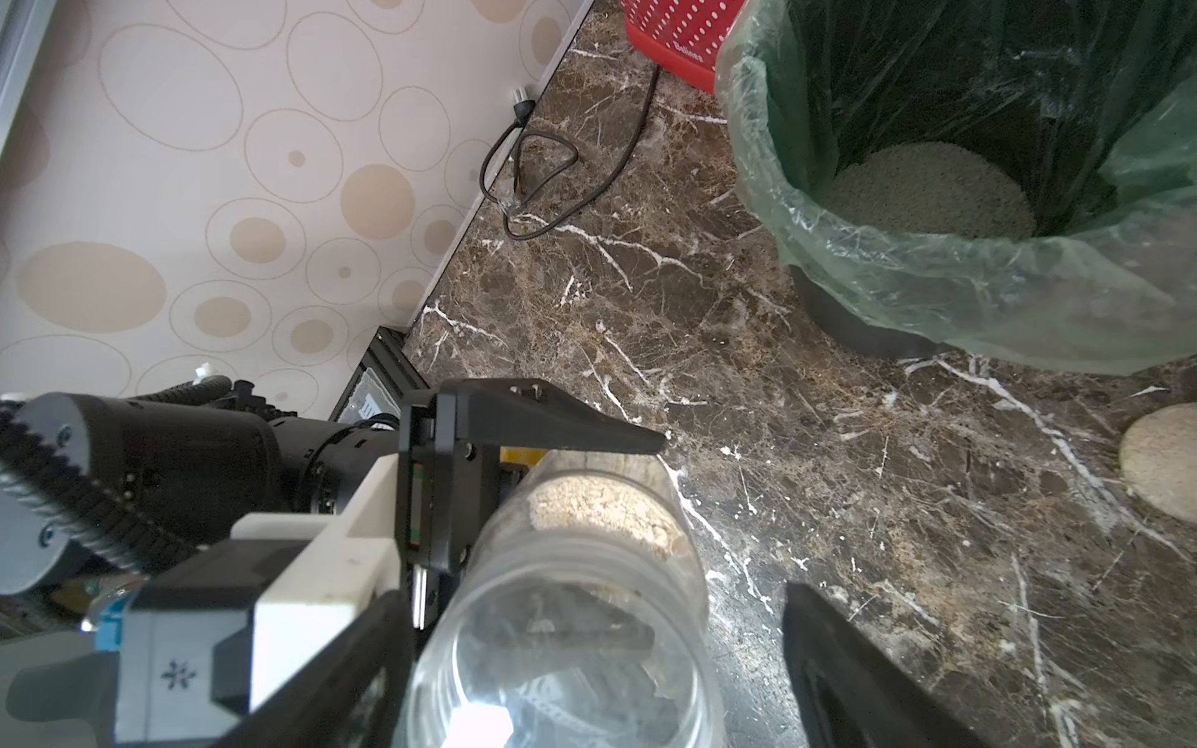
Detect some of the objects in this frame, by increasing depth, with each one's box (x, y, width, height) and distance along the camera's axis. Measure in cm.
1. red plastic basket: [623, 0, 122, 93]; 43.7 cm
2. beige round object: [228, 216, 58, 48]; 53.9 cm
3. beige round object: [341, 164, 74, 77]; 61.3 cm
4. beige round object: [531, 17, 32, 48]; 65.1 cm

